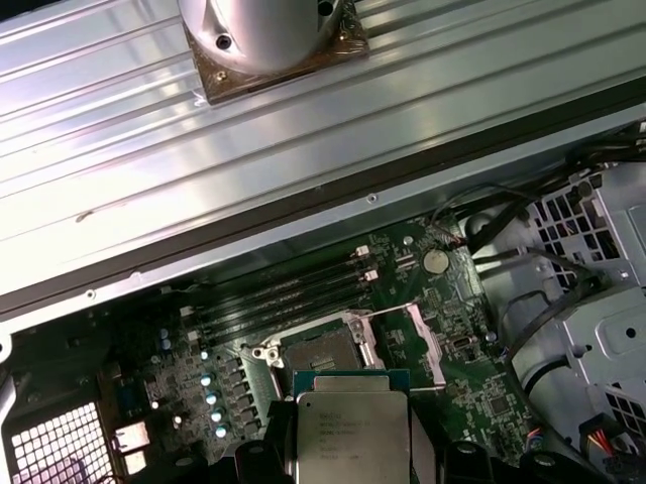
How far into the scene is pixel (599, 361), counting from the camera, in centimetres? Number only.
=> 23.6
What distance separates pixel (99, 233) from the camera, in centimetres? Number only.
=> 36.4
Check whether the distance from the camera to pixel (365, 449) is below 30 centimeters. (yes/no)
=> yes
How far would I have to move to get from pixel (34, 271) to pixel (365, 449) in a straight line, in centimetres? Number only.
=> 35.9
Along the viewing direction, how far away is pixel (119, 379), in centimetres? Number only.
=> 31.8
If I'm looking through this camera, how far away is pixel (194, 223), in centimetres? Number only.
=> 36.1
